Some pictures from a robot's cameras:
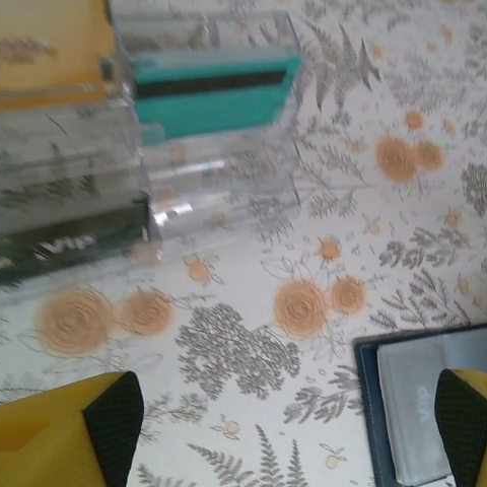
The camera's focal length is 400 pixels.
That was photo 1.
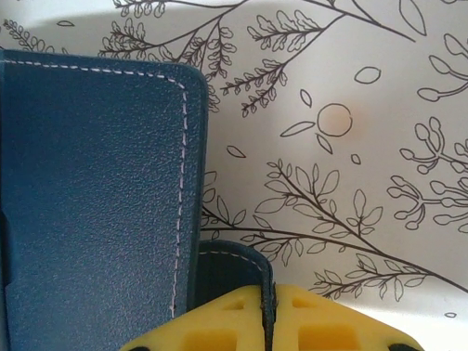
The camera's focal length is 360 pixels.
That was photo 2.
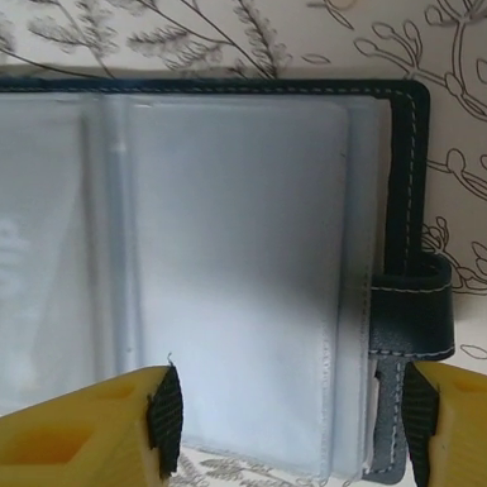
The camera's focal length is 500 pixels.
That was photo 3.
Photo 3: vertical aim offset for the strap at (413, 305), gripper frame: up: 0.3cm
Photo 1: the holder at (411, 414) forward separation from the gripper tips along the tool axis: 13.4cm
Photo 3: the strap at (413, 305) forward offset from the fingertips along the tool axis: 2.0cm
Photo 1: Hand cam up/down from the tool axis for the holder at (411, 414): down
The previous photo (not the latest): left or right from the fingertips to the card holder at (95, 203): left
